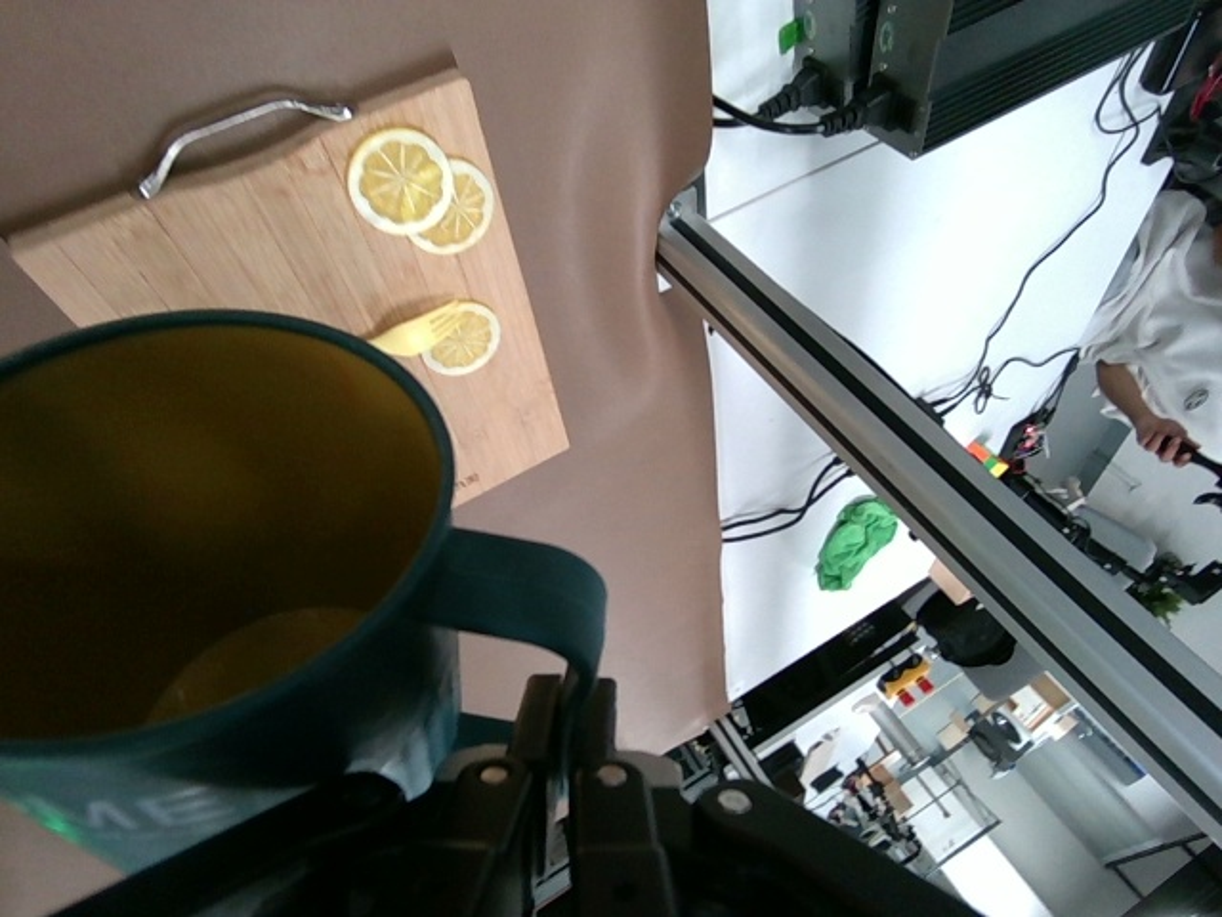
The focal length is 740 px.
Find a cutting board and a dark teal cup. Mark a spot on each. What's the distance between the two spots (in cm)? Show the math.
Cutting board: at (264, 234), depth ≈ 39.8 cm
Dark teal cup: at (239, 581), depth ≈ 17.5 cm
Offset across the image ≈ 18.3 cm
Depth offset = 39.8 - 17.5 = 22.3 cm
Distance = sqrt(offset across the image^2 + depth offset^2) = sqrt(18.3^2 + 22.3^2) = 28.8 cm
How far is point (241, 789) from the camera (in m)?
0.104
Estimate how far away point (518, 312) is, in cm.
52.4
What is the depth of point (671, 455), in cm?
78.0
